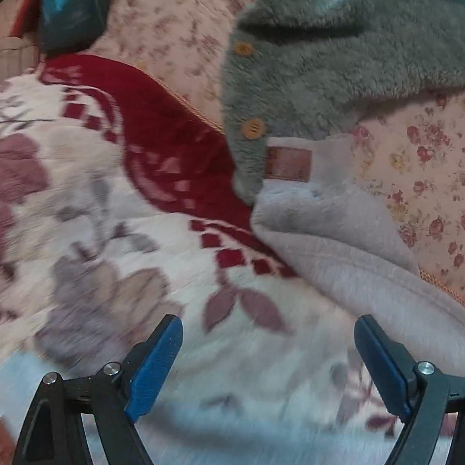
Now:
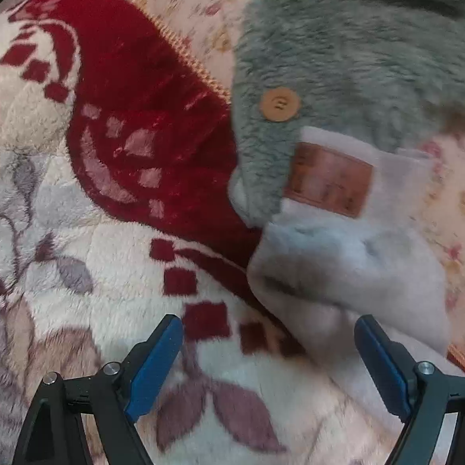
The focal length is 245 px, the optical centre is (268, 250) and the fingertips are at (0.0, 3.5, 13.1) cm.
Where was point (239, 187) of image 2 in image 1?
[238, 182]
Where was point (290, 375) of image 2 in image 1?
[290, 289]
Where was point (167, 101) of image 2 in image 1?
[184, 137]
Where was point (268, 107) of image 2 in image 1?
[247, 131]
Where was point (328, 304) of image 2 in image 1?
[301, 233]
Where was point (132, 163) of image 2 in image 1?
[169, 178]
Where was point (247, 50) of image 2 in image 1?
[227, 98]
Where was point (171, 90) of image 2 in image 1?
[185, 131]
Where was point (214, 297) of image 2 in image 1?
[233, 247]
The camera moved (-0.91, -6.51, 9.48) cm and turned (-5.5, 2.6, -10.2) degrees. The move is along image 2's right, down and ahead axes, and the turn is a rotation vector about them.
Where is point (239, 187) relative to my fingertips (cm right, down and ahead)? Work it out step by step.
Same point in image 1: (238, 182)
Lens distortion: small
Without the rotation = (238, 182) rotated by (5.5, -2.6, 10.2) degrees = (241, 150)
Parallax in y = 150 - 187 = -37 px
Pixels from centre = 150 - 250 = -100 px
Depth = (focal length * move down - pixels from centre * move ahead) / parallax = (245 * (-6.51) - (-100) * 9.48) / (-37) = (-1594.95 - (-948)) / (-37) = -646.95 / (-37) = 17.5 cm
Right of the camera = (x - centre x) * depth / focal length = (239 - 268) * 17.5 / 245 = -2.1 cm
Down from the camera = (y - centre y) * depth / focal length = (187 - 250) * 17.5 / 245 = -4.5 cm
From the fingertips = (right, down, depth) - fingertips = (-2.1, -4.5, 17.5) - (0.0, 3.5, 13.1) = (-2.1, -8.0, 4.4) cm
Between the fingers? no
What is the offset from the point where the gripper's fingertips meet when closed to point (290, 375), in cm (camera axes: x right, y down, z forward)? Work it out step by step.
Same point in image 1: (290, 289)
Lens distortion: too large to triangulate
Depth by eye: about 14.2 cm
Right of the camera: about 1.4 cm
Down from the camera: about 8.0 cm
From the fingertips = (right, down, depth) - fingertips = (1.4, 8.0, 14.2) - (0.0, 3.5, 13.1) = (1.4, 4.5, 1.1) cm
Between the fingers? no
